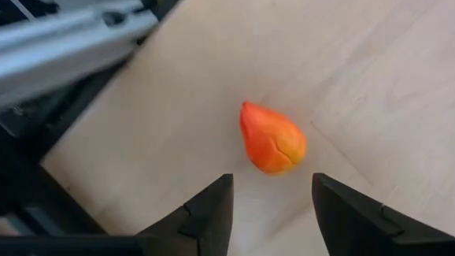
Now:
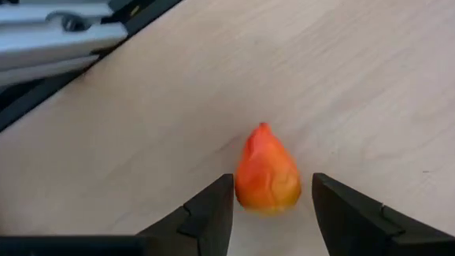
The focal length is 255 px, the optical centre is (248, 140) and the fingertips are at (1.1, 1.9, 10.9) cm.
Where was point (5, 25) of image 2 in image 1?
[60, 31]
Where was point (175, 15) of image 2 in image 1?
out of view
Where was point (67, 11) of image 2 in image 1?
[107, 9]
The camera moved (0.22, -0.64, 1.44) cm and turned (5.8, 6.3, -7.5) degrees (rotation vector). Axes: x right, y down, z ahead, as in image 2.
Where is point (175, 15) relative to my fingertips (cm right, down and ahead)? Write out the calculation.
Match in image 1: out of view, so can't triangulate
Estimated depth ≈ 11.7 cm
Right of the camera = (x − centre x) × depth ÷ focal length = (175 − 248) × 11.7 ÷ 255 = -3.3 cm
Down from the camera = (y − centre y) × depth ÷ focal length = (15 − 140) × 11.7 ÷ 255 = -5.7 cm
From the fingertips = (right, down, depth) − fingertips = (-3.3, -5.7, 11.7) − (1.1, 1.9, 10.9) = (-4.4, -7.6, 0.8) cm
If I closed now, would that point be between the fingertips? no
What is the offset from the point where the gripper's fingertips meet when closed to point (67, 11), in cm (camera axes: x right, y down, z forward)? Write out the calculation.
Match in image 1: (107, 9)
Lens distortion: small
With the camera's turn undone = (107, 9) rotated by (-5.8, -6.3, 7.5) degrees = (94, 14)
Shift in x = 94 − 67 = 27 px
Pixels from centre = 94 − 248 = -154 px
Depth = (focal length × move right − pixels from centre × move ahead) ÷ shift = (255 × 0.22 − (-154) × 1.44) ÷ 27 = (56.1 − (-221.76)) ÷ 27 = 277.86 ÷ 27 = 10.3 cm
Right of the camera = (x − centre x) × depth ÷ focal length = (67 − 248) × 10.3 ÷ 255 = -7.3 cm
Down from the camera = (y − centre y) × depth ÷ focal length = (11 − 140) × 10.3 ÷ 255 = -5.2 cm
From the fingertips = (right, down, depth) − fingertips = (-7.3, -5.2, 10.3) − (1.1, 1.9, 10.9) = (-8.4, -7.1, -0.6) cm
If I closed now, would that point be between the fingertips? no
